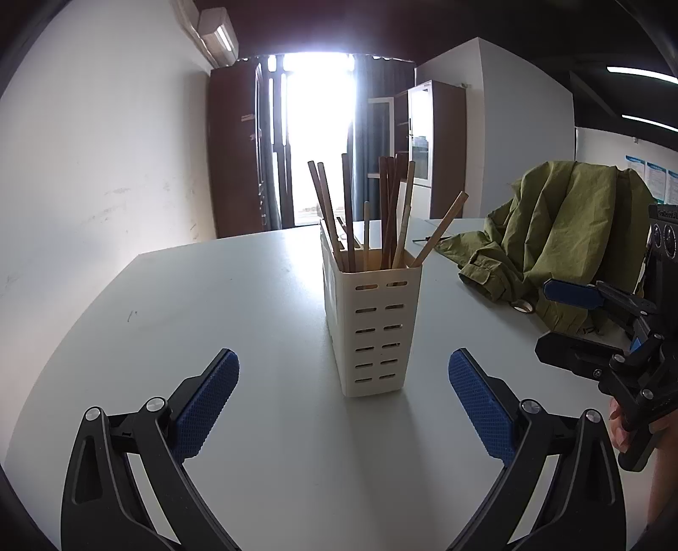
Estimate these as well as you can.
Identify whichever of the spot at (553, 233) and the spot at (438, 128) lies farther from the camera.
The spot at (438, 128)
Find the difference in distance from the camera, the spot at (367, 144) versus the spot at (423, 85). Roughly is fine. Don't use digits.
Ninety-nine centimetres
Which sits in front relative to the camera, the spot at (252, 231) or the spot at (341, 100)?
The spot at (252, 231)
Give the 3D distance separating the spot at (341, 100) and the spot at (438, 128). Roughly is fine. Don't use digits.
One hundred forty-five centimetres
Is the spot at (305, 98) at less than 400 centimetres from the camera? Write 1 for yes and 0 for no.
1
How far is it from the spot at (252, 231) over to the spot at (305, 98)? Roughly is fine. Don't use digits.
One hundred eighty-eight centimetres
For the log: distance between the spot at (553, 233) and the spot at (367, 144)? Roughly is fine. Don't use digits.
Two hundred eighty-eight centimetres
